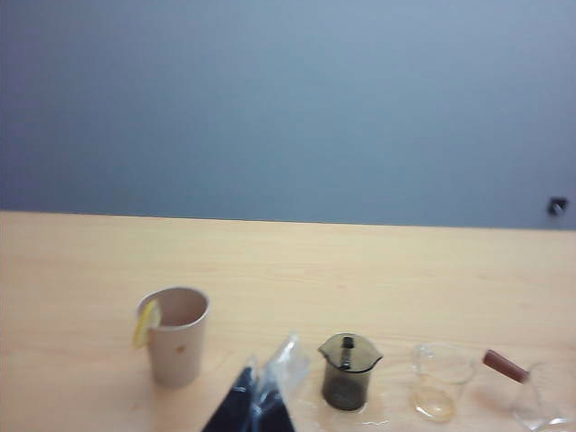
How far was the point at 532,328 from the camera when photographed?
0.593 metres

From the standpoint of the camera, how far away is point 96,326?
1.823ft

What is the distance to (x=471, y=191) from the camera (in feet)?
6.696

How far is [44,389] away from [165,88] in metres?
1.439

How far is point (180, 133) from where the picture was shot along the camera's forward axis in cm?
177.3

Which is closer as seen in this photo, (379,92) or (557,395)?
(557,395)

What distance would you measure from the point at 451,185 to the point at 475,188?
0.134 metres

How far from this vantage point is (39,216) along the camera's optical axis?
825 millimetres

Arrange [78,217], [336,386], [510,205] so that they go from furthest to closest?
[510,205], [78,217], [336,386]

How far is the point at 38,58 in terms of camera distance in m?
1.649

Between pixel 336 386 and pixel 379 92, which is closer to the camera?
pixel 336 386

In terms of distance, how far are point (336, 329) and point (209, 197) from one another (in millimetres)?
1418

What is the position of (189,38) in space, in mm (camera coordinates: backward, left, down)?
(-1619, 378, -683)

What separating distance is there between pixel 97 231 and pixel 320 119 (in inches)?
47.16

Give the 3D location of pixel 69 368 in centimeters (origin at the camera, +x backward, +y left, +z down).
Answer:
(-48.9, 25.4, 17.8)

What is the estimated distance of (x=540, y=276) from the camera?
0.722 metres

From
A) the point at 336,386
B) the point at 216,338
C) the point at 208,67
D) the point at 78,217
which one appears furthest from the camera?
the point at 208,67

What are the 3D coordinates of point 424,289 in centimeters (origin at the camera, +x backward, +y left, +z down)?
(-66.7, -22.1, 12.0)

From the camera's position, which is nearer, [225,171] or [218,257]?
[218,257]

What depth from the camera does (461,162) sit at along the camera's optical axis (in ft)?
6.431

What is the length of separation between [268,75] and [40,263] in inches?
48.70

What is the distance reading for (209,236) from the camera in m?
0.792

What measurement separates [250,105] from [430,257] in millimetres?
1187
